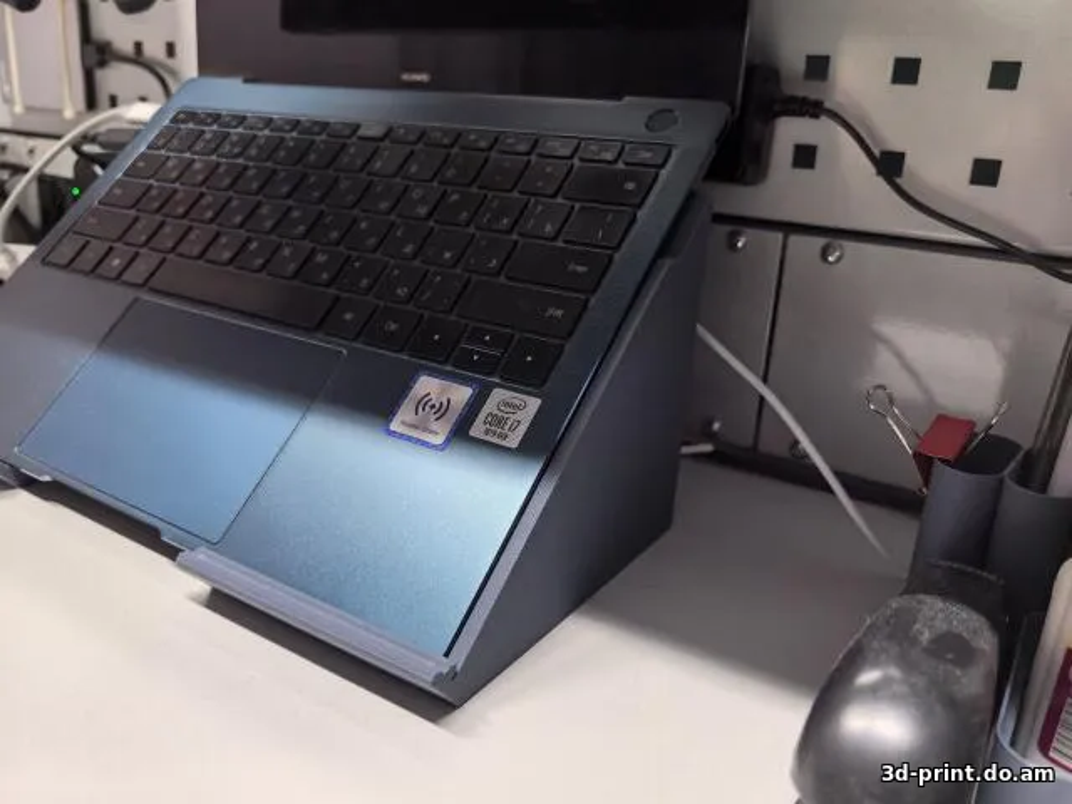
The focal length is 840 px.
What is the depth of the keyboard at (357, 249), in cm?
32.9
